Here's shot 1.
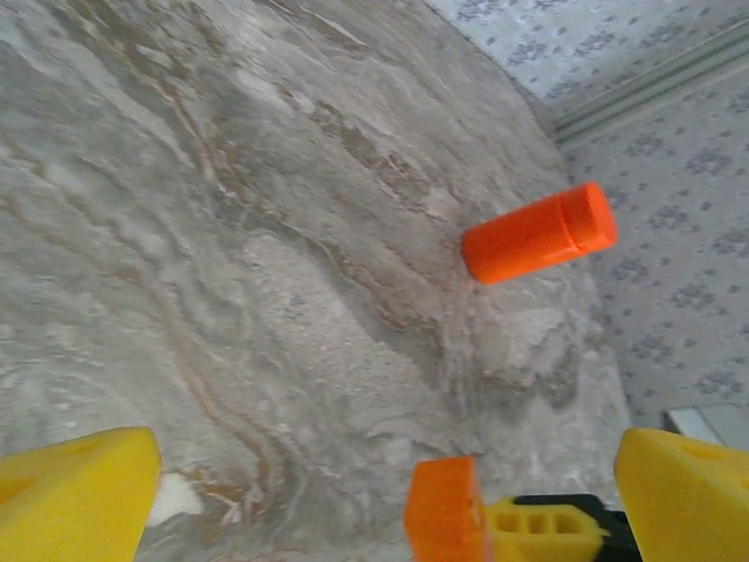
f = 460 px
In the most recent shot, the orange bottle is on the right.
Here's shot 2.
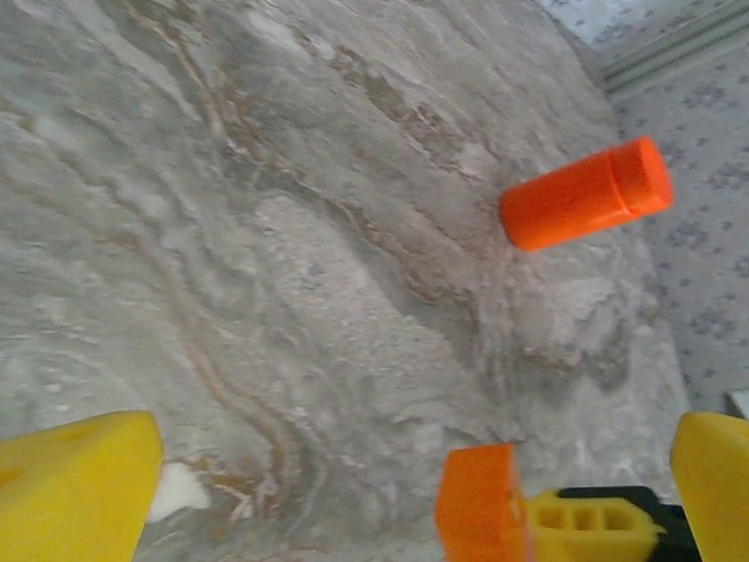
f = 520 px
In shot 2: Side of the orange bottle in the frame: right.
